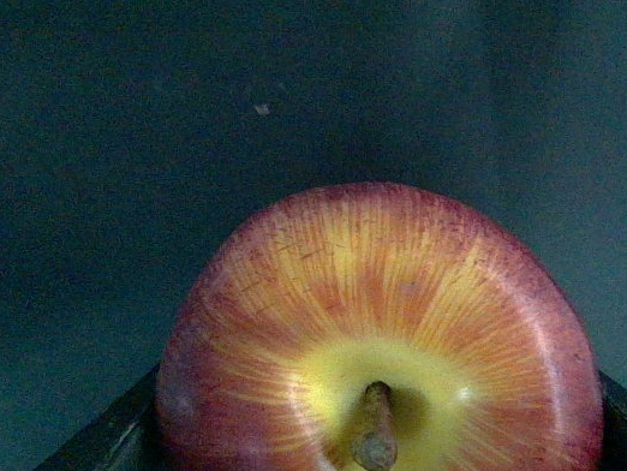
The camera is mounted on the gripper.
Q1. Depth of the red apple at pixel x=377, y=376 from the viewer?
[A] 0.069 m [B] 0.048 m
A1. A

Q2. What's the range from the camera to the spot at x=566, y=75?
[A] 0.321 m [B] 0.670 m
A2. A

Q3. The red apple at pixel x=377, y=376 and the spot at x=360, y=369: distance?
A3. 0.003 m

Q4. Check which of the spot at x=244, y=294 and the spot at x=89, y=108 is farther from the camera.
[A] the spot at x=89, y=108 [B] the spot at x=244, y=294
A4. A

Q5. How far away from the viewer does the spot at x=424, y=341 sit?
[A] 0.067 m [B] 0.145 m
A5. A

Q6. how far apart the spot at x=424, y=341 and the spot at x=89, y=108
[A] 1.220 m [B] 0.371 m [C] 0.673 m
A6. B

